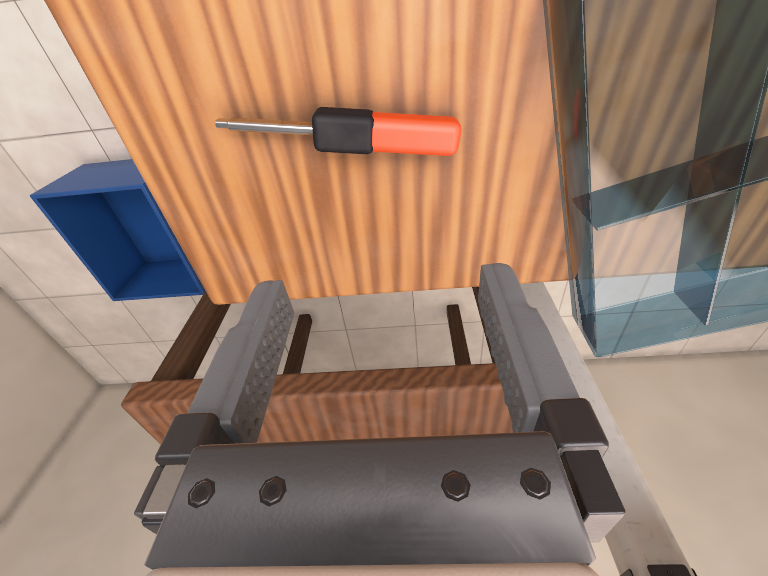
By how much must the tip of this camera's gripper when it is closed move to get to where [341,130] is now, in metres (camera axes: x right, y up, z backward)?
(-0.033, 0.124, -0.151)

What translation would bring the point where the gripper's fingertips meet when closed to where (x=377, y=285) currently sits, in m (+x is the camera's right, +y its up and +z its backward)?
(-0.007, 0.004, -0.289)

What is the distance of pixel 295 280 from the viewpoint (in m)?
0.42

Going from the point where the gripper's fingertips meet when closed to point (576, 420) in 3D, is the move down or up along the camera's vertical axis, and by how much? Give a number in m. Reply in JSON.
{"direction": "down", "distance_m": 0.027}

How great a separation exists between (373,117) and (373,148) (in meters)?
0.02

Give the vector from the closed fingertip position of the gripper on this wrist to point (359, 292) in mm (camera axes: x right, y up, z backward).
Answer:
(-28, -5, -296)

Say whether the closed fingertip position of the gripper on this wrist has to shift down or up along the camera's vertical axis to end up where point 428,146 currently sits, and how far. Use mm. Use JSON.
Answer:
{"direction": "up", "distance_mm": 115}

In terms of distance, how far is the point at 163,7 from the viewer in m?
0.26

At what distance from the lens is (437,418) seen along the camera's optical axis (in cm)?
60.5

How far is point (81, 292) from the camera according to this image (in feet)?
4.79

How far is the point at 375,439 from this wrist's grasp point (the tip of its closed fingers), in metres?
0.07

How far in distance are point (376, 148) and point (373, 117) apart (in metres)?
0.02

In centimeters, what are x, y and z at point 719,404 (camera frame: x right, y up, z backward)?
(136.2, -47.3, -145.7)

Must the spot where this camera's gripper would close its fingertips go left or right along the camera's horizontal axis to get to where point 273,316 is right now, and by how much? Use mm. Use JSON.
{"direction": "left", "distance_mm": 35}

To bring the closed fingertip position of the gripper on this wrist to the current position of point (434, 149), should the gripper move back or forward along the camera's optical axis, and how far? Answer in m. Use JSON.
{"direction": "forward", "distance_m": 0.162}

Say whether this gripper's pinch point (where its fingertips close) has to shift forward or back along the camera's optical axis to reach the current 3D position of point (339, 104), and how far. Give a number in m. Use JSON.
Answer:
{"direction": "forward", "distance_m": 0.165}

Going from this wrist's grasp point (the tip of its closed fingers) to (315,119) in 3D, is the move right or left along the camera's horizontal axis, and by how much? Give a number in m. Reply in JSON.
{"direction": "left", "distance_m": 0.052}

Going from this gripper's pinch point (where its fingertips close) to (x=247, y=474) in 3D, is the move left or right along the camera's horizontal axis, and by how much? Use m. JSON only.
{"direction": "left", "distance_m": 0.024}

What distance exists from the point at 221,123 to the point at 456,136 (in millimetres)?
189

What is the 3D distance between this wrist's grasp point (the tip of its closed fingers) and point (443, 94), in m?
0.23
